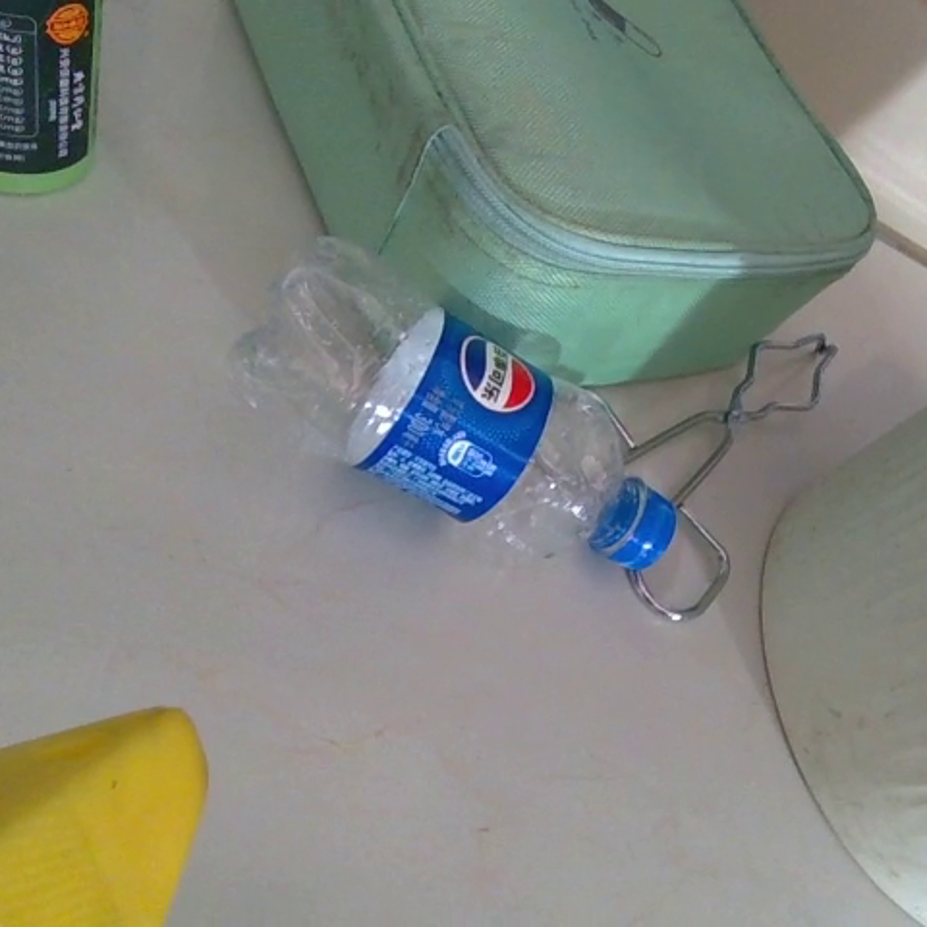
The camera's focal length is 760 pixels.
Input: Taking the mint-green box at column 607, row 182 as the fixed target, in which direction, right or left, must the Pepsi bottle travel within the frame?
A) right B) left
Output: A)
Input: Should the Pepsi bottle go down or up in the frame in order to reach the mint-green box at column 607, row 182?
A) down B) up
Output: B)
